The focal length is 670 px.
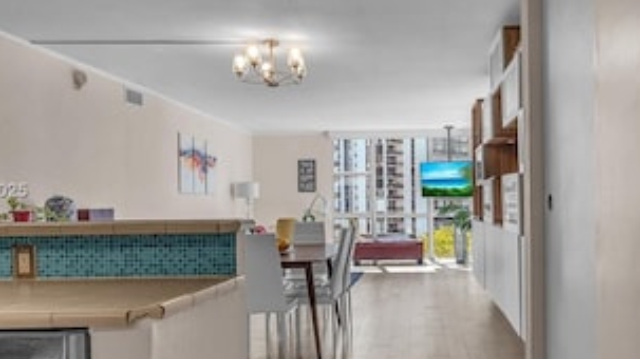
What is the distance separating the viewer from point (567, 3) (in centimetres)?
191

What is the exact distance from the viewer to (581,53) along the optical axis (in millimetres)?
1731

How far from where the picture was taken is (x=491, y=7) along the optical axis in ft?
15.2

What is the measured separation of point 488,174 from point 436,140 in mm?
7185

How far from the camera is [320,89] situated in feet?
27.0

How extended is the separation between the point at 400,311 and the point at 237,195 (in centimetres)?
597

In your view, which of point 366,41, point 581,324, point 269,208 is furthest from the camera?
point 269,208

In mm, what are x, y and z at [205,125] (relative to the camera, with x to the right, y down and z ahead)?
(-1702, -831, 10889)

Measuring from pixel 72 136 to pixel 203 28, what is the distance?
7.21 feet

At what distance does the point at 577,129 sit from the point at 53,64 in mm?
5786

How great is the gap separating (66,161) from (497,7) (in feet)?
14.1

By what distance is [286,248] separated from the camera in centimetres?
565

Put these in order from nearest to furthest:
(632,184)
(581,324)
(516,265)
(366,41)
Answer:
(632,184) → (581,324) → (516,265) → (366,41)

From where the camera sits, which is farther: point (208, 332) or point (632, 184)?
point (208, 332)

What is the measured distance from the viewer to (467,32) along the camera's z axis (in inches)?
209

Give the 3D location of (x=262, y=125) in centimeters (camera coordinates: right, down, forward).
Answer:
(-95, -95, 1228)

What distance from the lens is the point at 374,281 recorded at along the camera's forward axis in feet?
30.7

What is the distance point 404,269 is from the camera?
35.8 feet

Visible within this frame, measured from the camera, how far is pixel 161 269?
2.37 metres

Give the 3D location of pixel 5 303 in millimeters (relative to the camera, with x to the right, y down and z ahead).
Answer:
(-800, 323, 1901)

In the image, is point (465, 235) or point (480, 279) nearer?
point (480, 279)

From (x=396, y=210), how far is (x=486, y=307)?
668cm

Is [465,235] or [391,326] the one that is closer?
[391,326]
